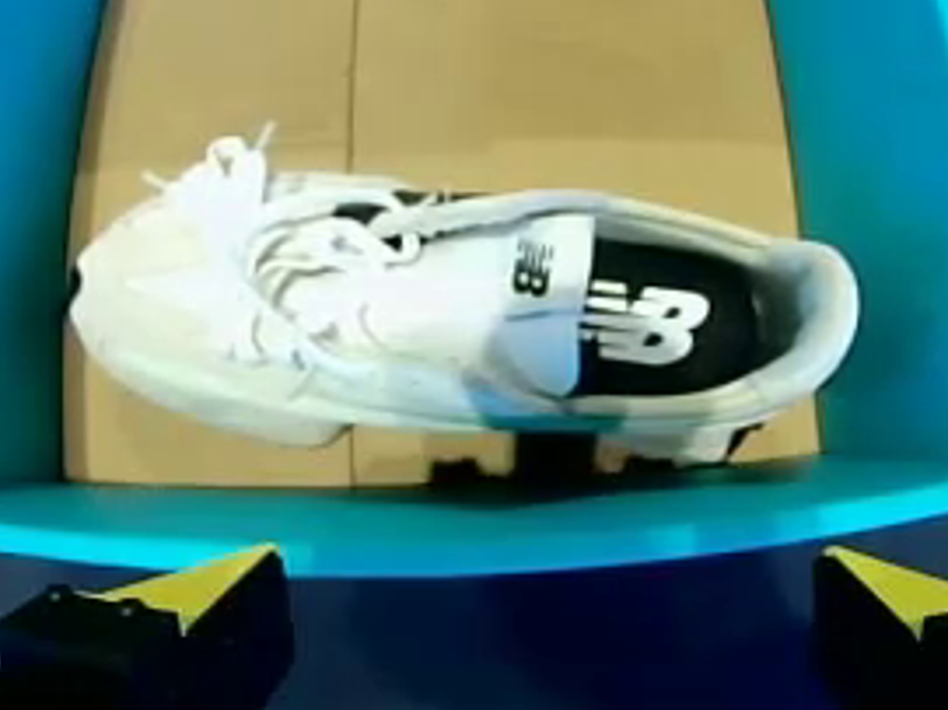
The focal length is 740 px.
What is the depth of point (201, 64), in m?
0.32
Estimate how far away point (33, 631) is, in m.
0.06
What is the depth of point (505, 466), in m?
0.31
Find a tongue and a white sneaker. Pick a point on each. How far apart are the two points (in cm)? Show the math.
Tongue: pixel (484, 299), depth ~ 21.1 cm
White sneaker: pixel (299, 309), depth ~ 22.4 cm
Difference across the image ~ 6.1 cm
Depth difference = 22.4 - 21.1 = 1.3 cm
Straight-line distance = sqrt(difference across the image**2 + depth difference**2) = sqrt(6.1**2 + 1.3**2) = 6.2 cm
